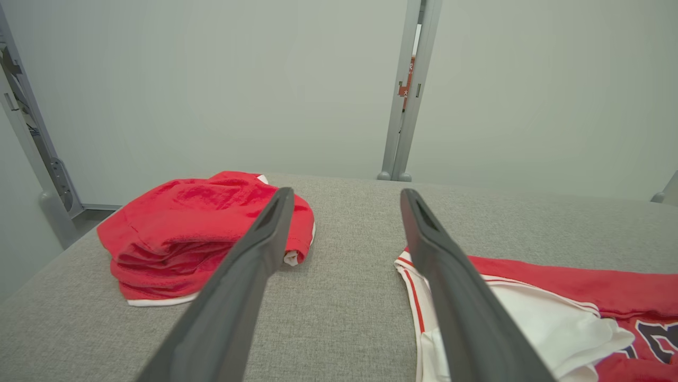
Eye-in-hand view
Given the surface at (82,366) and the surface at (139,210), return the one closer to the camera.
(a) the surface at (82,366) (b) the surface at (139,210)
a
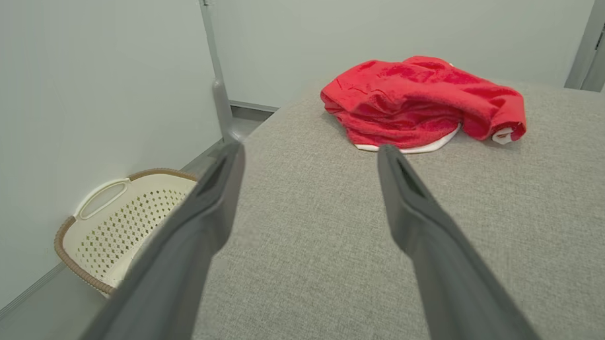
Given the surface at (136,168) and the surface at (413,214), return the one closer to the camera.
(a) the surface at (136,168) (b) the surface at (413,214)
b
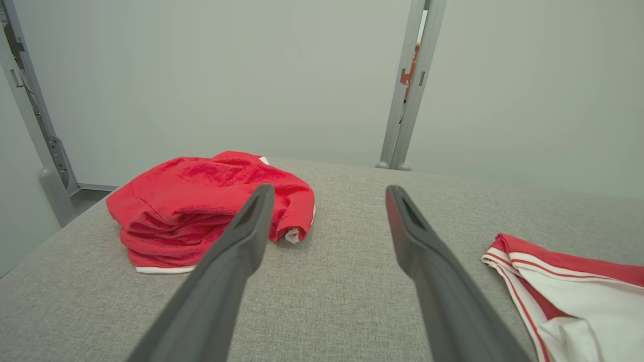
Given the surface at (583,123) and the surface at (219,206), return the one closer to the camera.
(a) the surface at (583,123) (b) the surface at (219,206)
b
